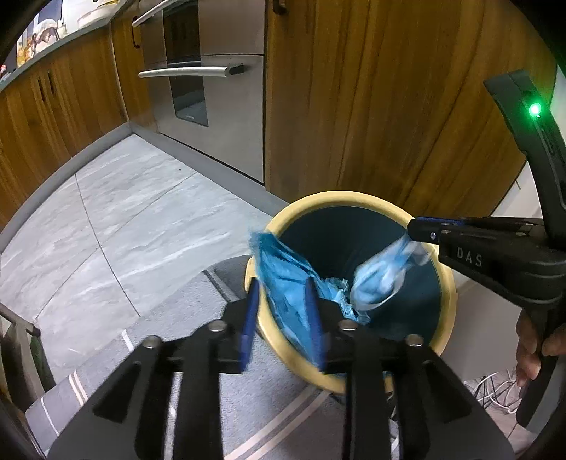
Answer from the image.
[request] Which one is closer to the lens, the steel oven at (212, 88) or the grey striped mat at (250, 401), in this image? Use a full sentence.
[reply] Of the grey striped mat at (250, 401) and the steel oven at (212, 88), the one nearer the lens is the grey striped mat.
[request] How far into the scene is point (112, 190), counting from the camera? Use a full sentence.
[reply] The scene depth at point (112, 190) is 67.9 cm.
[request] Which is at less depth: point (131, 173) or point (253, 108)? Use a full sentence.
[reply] Of point (131, 173) and point (253, 108), the lower depth value goes to point (253, 108).
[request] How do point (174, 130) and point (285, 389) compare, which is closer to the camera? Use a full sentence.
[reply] Weighing point (174, 130) against point (285, 389) for camera distance, the nearer is point (285, 389).
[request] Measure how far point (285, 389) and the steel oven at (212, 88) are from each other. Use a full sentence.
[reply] Measured point to point, point (285, 389) and the steel oven at (212, 88) are 56.7 cm apart.
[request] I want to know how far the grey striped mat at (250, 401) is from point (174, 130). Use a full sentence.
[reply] The distance from the grey striped mat at (250, 401) to point (174, 130) is 79.7 cm.
